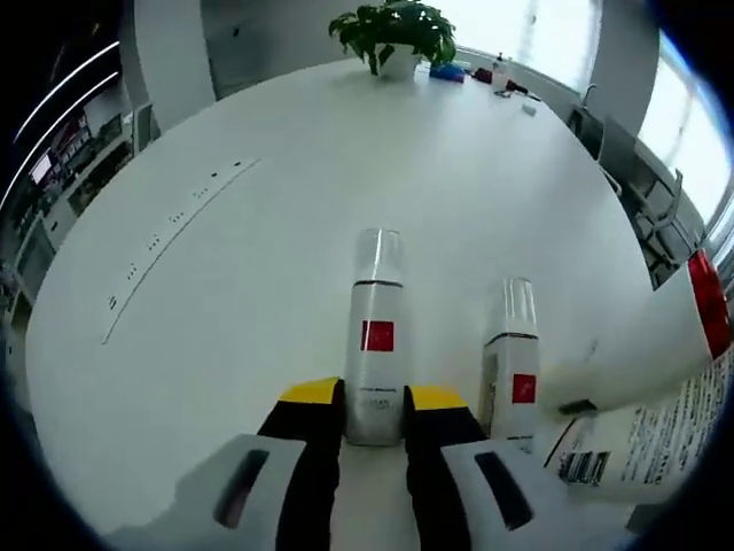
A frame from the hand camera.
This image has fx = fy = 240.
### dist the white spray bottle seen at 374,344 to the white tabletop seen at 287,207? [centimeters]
15.8 cm.

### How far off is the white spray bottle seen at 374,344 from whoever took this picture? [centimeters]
10.9 cm.

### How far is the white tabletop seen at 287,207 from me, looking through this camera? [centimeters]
20.8 cm.

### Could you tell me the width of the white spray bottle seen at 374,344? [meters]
0.027 m.

